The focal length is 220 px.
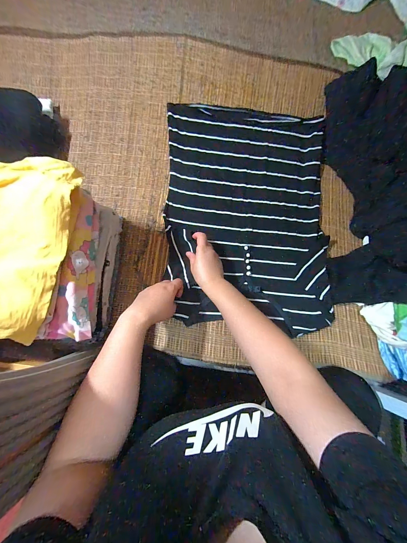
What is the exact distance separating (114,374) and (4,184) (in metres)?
0.309

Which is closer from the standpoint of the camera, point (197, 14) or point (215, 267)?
point (215, 267)

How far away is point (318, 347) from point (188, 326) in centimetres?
28.1

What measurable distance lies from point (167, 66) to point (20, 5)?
1.408 feet

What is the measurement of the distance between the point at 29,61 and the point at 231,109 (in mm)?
509

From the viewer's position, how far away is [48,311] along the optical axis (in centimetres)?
31.4

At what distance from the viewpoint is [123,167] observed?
53.9cm

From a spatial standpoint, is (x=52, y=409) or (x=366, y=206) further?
(x=366, y=206)

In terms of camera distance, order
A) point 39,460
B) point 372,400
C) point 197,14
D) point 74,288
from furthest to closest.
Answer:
point 197,14 > point 372,400 > point 74,288 > point 39,460

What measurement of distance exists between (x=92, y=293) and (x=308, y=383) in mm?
348

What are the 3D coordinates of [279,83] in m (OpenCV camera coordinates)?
(0.190, -0.470, 0.554)

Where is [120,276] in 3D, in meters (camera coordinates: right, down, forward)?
(-0.180, 0.011, 0.481)

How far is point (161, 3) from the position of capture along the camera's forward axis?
0.600m

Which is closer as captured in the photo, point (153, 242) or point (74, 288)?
point (74, 288)

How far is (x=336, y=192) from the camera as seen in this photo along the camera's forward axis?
566 millimetres

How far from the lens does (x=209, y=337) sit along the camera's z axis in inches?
18.32

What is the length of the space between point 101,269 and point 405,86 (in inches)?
30.41

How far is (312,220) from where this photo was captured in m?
0.543

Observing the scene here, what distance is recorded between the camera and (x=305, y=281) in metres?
0.507

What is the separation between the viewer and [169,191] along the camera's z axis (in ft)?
1.750

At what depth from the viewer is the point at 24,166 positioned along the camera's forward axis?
1.047 feet

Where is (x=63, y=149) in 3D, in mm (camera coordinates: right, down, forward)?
(-337, -292, 530)

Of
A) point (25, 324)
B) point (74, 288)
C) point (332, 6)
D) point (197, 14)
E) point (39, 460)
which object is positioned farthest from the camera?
point (332, 6)
